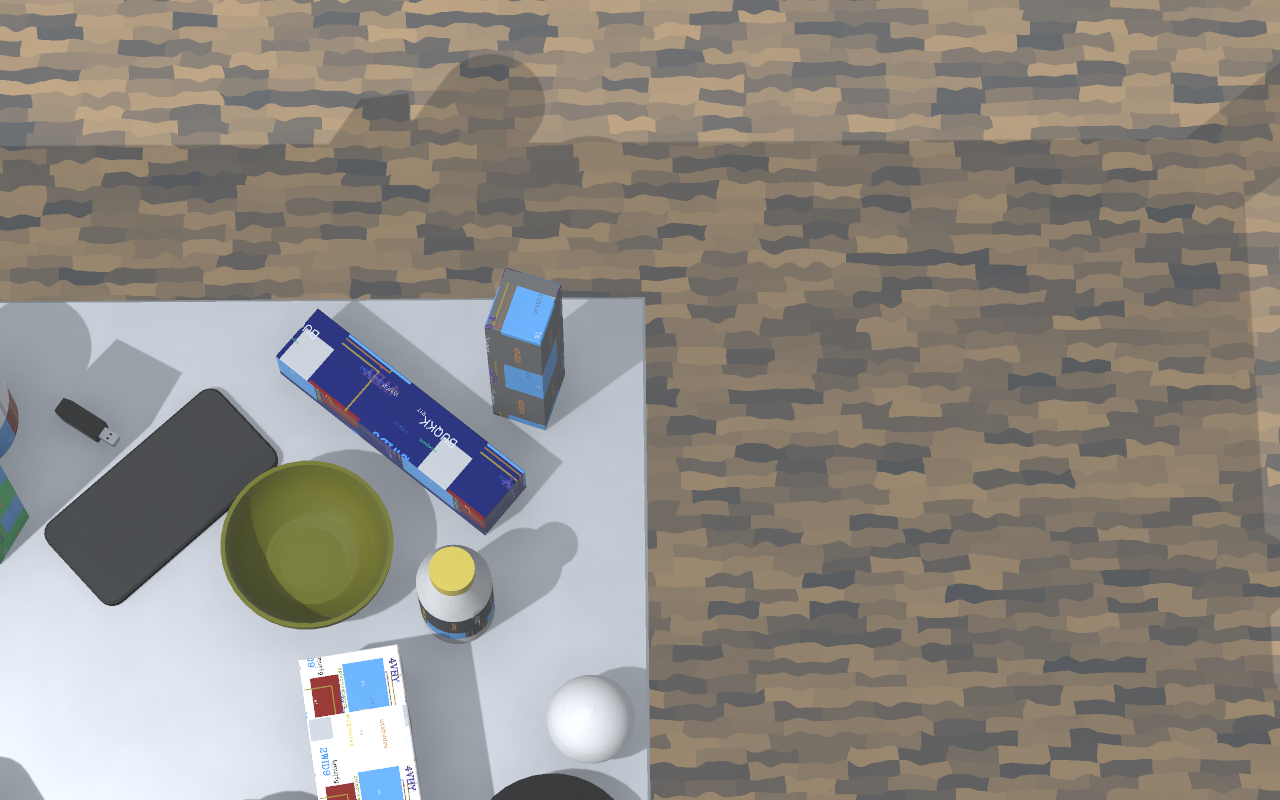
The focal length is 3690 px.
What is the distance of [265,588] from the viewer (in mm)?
2495

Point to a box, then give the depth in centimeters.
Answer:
(401, 421), 249.8 centimeters

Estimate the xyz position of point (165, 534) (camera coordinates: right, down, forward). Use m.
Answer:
(-0.322, 0.091, 2.507)

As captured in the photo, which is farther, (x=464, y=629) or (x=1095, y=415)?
(x=1095, y=415)

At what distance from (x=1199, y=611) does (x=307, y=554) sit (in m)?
1.186

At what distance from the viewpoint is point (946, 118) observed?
140.55 inches

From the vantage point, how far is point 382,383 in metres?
2.506

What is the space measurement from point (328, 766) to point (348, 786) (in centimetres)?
1.9

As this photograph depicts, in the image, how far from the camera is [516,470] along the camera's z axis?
2488 mm

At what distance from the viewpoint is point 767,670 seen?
3406mm

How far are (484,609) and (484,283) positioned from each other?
110.3 centimetres

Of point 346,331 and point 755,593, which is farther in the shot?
point 755,593

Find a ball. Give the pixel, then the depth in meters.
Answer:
(591, 719), 2.420 meters

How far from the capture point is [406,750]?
7.863 feet

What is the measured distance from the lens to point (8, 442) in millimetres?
2520

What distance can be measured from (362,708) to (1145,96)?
4.723ft

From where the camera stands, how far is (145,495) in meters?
2.515

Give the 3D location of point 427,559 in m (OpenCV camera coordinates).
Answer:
(-0.140, 0.105, 2.431)
